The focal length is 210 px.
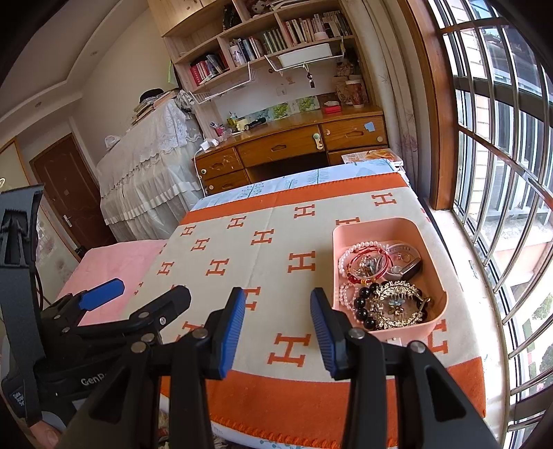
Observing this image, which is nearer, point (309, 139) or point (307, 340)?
point (307, 340)

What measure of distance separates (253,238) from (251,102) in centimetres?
142.9

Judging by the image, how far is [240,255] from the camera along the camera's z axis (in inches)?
16.31

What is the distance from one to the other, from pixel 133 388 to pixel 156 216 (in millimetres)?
1801

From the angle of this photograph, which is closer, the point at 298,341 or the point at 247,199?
the point at 298,341

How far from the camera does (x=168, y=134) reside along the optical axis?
48.57 inches

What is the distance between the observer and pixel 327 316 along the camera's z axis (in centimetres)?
9.0

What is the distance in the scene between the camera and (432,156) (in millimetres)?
676

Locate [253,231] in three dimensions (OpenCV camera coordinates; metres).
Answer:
(-0.051, -0.014, 0.465)

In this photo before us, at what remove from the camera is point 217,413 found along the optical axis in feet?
0.616

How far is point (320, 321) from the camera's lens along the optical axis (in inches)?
3.68

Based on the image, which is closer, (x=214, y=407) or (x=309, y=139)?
(x=214, y=407)

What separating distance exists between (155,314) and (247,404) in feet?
0.590

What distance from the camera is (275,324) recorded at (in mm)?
273

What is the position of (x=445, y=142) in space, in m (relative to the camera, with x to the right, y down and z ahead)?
(0.665, -0.377, 0.570)

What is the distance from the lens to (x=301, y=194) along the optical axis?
1.700 ft

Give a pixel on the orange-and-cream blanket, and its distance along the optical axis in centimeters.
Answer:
[270,276], 34.6 centimeters

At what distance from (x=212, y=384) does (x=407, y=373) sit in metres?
0.260
